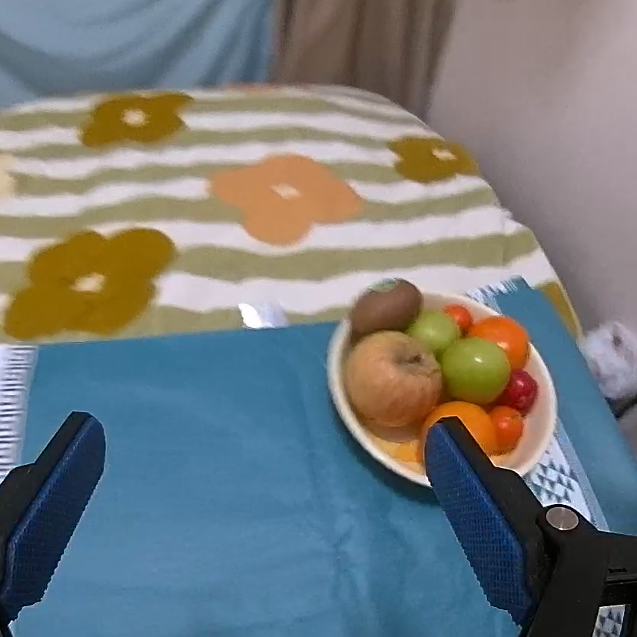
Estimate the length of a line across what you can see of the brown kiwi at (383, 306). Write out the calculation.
Actual span ≈ 5.8 cm
Opposite edges: (351, 312), (421, 299)
Span in pixels = √((421 − 351)² + (312 − 299)²) = 71 px
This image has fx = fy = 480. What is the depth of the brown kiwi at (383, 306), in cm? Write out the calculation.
Distance from the camera = focal length × actual span ÷ span in pixels = 480 × 5.8 ÷ 71 = 39.2 cm
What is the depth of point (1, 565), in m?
0.060
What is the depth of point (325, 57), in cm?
134.6
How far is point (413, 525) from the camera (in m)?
0.299
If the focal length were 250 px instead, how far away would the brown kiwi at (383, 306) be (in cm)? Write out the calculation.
Distance from the camera = focal length × actual span ÷ span in pixels = 250 × 5.8 ÷ 71 = 20.4 cm
